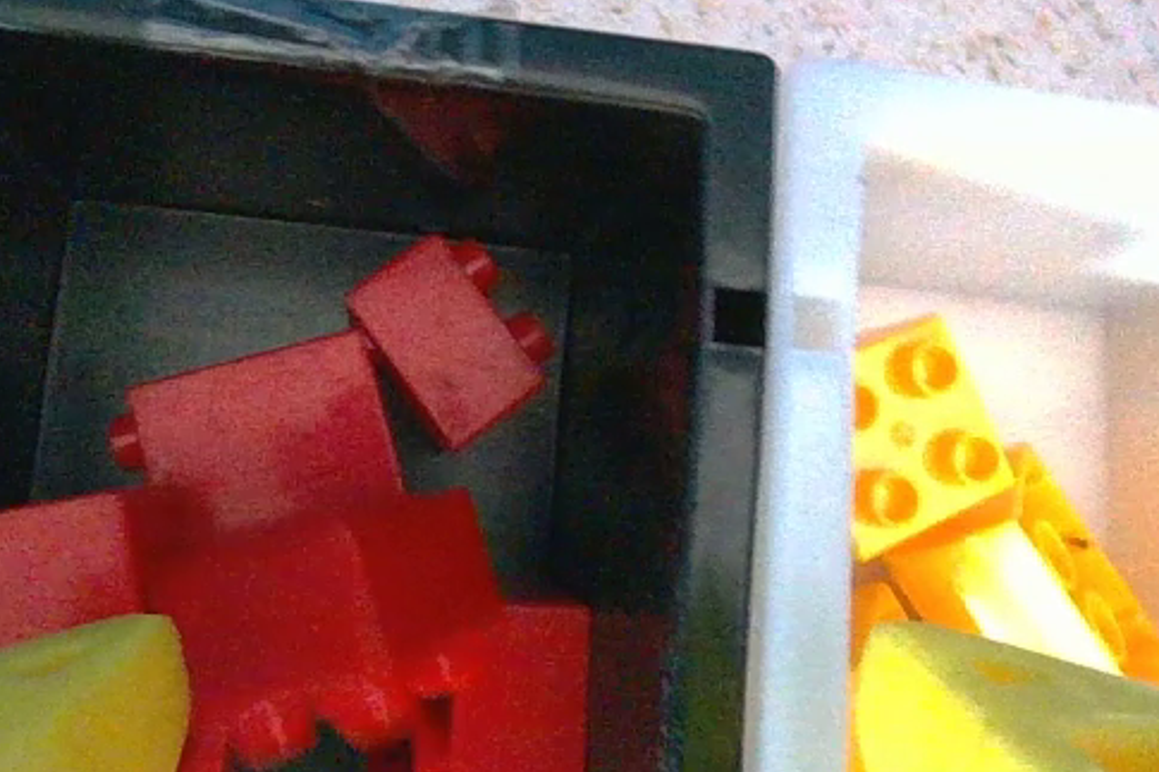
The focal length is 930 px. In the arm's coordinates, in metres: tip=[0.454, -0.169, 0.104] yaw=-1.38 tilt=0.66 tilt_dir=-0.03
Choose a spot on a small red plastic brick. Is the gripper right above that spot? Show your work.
Small red plastic brick: at (467, 369)
Spot straight below the gripper: (475, 616)
Error right in the image ~ 0.000 m
Error up in the image ~ 0.037 m
Image right, in the arm's axes = (cos(yaw), sin(yaw)) = (cos(-1.38), sin(-1.38)) = (0.190, -0.982)
Image up, in the arm's axes = (-sin(yaw), cos(yaw)) = (0.982, 0.190)
Move = error right * image right + error up * image up = 0.000 * (0.190, -0.982) + 0.037 * (0.982, 0.190) = (0.036, 0.007) m
New position = tip + move = (0.454, -0.169) + (0.036, 0.007) = (0.490, -0.162) m
Length of the move = sqrt(0.036**2 + 0.007**2) = 0.037 m
Lined up (within 0.02 m)? 0.037 >= 0.02, so no
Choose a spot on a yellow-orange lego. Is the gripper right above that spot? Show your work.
Yellow-orange lego: at (928, 460)
Spot straight below the gripper: (475, 616)
Error right in the image ~ 0.076 m
Error up in the image ~ 0.022 m
Image right, in the arm's axes = (cos(yaw), sin(yaw)) = (cos(-1.38), sin(-1.38)) = (0.190, -0.982)
Image up, in the arm's axes = (-sin(yaw), cos(yaw)) = (0.982, 0.190)
Move = error right * image right + error up * image up = 0.076 * (0.190, -0.982) + 0.022 * (0.982, 0.190) = (0.036, -0.070) m
New position = tip + move = (0.454, -0.169) + (0.036, -0.070) = (0.490, -0.239) m
Length of the move = sqrt(0.036**2 + (-0.070)**2) = 0.079 m
Lined up (within 0.02 m)? 0.079 >= 0.02, so no
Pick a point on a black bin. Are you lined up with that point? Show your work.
Black bin: at (46, 185)
Spot straight below the gripper: (475, 616)
Error right in the image ~ -0.072 m
Error up in the image ~ 0.069 m
Image right, in the arm's axes = (cos(yaw), sin(yaw)) = (cos(-1.38), sin(-1.38)) = (0.190, -0.982)
Image up, in the arm's axes = (-sin(yaw), cos(yaw)) = (0.982, 0.190)
Move = error right * image right + error up * image up = -0.072 * (0.190, -0.982) + 0.069 * (0.982, 0.190) = (0.054, 0.084) m
New position = tip + move = (0.454, -0.169) + (0.054, 0.084) = (0.508, -0.085) m
Length of the move = sqrt(0.054**2 + 0.084**2) = 0.100 m
Lined up (within 0.02 m)? 0.100 >= 0.02, so no
